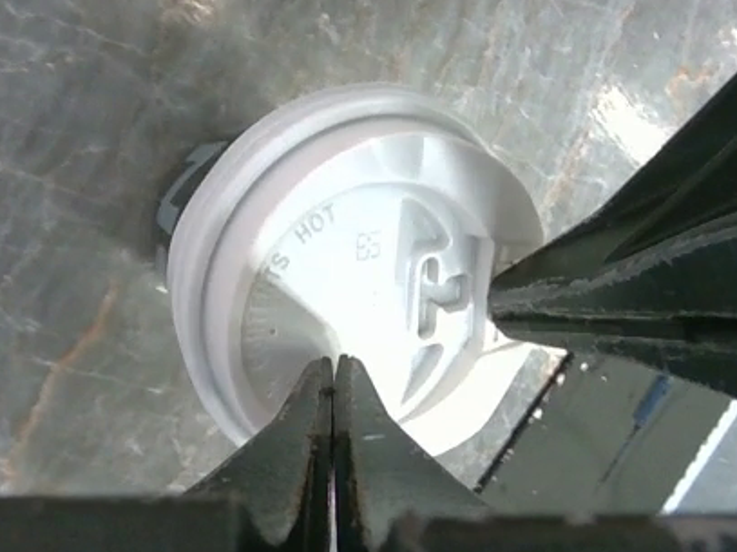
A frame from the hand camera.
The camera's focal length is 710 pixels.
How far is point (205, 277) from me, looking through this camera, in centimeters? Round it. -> Roughly 14 cm from the viewpoint.
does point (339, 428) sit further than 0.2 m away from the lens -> no
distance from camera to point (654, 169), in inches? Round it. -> Depth: 6 in.
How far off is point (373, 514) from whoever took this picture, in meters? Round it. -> I'd estimate 0.07 m.
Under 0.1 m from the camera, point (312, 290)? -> no
